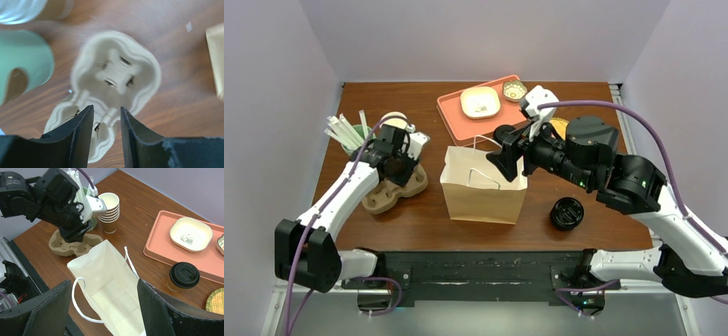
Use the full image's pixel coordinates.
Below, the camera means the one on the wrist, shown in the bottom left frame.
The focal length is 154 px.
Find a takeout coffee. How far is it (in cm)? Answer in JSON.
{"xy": [184, 276], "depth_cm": 46.7}
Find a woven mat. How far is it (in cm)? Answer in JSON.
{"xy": [217, 300], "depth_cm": 50.9}
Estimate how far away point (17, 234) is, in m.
0.77
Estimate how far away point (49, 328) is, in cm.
9.6
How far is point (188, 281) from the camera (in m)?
0.46
